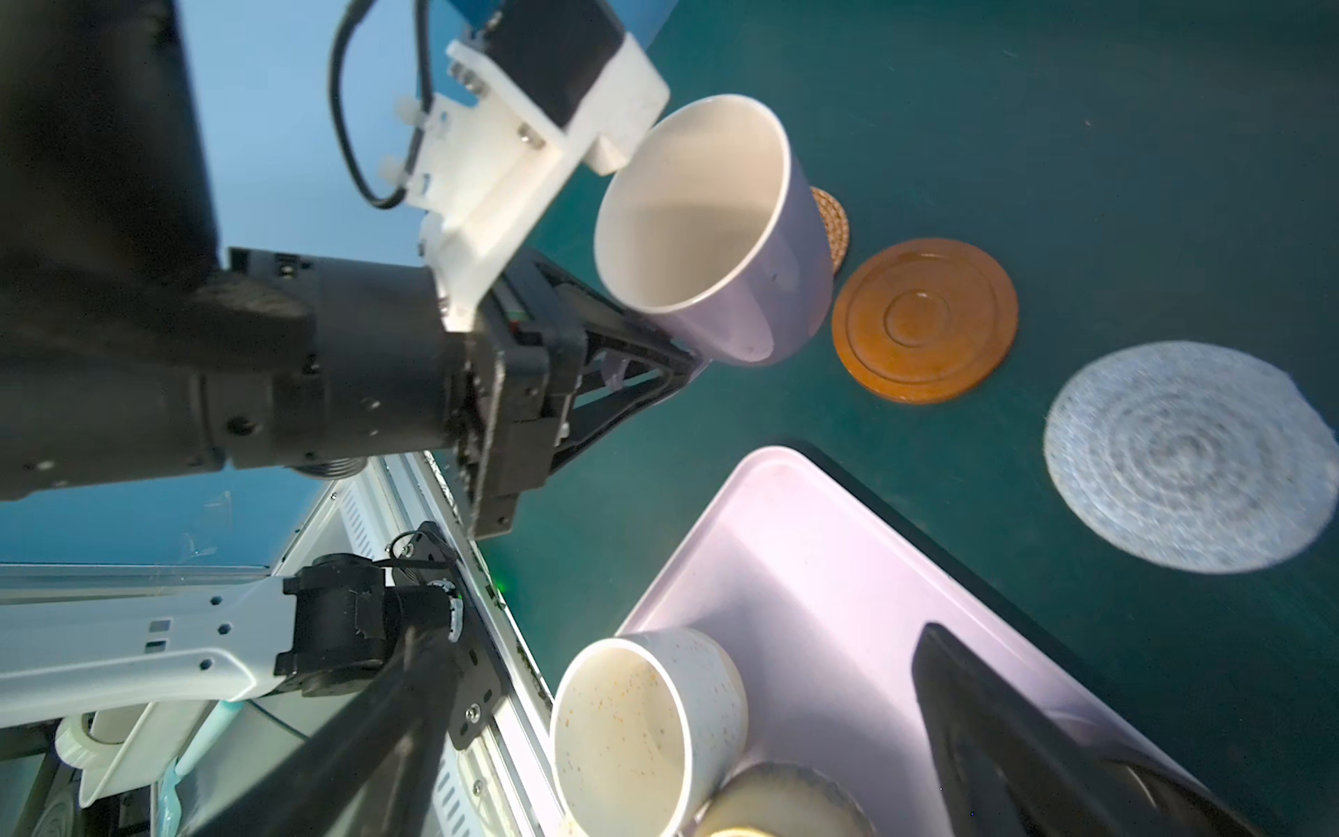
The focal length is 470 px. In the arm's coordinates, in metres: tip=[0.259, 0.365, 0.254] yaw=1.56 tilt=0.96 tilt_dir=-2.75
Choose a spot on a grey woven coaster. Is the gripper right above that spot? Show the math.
Grey woven coaster: at (1188, 457)
Where the gripper would land: (857, 614)
Gap right in the image ≈ 0.168 m
Gap up in the image ≈ 0.068 m
Image right, in the arm's axes = (cos(yaw), sin(yaw)) = (cos(1.56), sin(1.56)) = (0.011, 1.000)
Image up, in the arm's axes = (-sin(yaw), cos(yaw)) = (-1.000, 0.011)
Move = gap right * image right + gap up * image up = 0.168 * (0.011, 1.000) + 0.068 * (-1.000, 0.011) = (-0.066, 0.169) m
New position = tip + move = (0.259, 0.365) + (-0.066, 0.169) = (0.193, 0.534) m
Length of the move = sqrt((-0.066)^2 + 0.169^2) = 0.181 m
Lined up (within 0.02 m)? 0.181 >= 0.02, so no
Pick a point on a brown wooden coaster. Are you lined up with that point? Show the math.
Brown wooden coaster: at (925, 319)
Where the gripper would land: (857, 614)
Gap right in the image ≈ 0.069 m
Gap up in the image ≈ 0.170 m
Image right, in the arm's axes = (cos(yaw), sin(yaw)) = (cos(1.56), sin(1.56)) = (0.011, 1.000)
Image up, in the arm's axes = (-sin(yaw), cos(yaw)) = (-1.000, 0.011)
Move = gap right * image right + gap up * image up = 0.069 * (0.011, 1.000) + 0.170 * (-1.000, 0.011) = (-0.169, 0.071) m
New position = tip + move = (0.259, 0.365) + (-0.169, 0.071) = (0.090, 0.436) m
Length of the move = sqrt((-0.169)^2 + 0.071^2) = 0.183 m
Lined up (within 0.02 m)? 0.183 >= 0.02, so no
